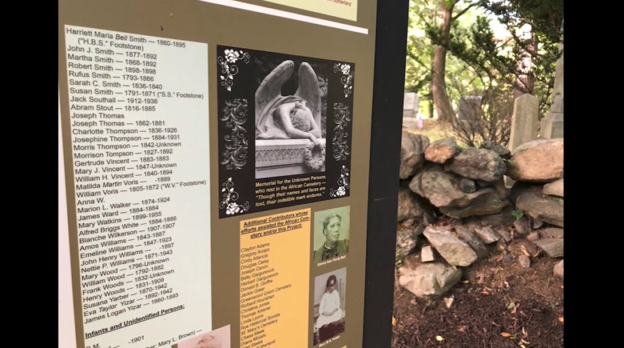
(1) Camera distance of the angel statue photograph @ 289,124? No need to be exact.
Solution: 891 millimeters.
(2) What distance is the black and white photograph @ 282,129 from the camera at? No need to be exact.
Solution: 885 millimeters.
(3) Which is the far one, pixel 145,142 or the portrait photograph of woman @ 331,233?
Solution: The portrait photograph of woman @ 331,233.
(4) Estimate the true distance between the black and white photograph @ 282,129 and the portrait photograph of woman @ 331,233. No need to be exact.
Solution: 204 millimeters.
